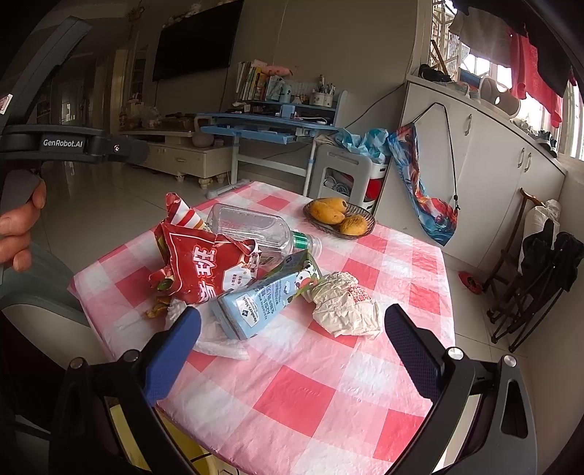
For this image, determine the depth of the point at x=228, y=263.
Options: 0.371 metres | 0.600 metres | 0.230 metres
0.230 metres
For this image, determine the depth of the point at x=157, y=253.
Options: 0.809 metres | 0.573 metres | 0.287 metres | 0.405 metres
0.287 metres
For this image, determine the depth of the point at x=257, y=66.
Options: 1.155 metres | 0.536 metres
1.155 metres
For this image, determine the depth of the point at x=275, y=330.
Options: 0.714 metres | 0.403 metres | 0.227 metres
0.227 metres
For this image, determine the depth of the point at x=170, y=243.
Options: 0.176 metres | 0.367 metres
0.176 metres
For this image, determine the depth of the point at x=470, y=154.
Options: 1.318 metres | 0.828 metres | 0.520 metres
0.828 metres
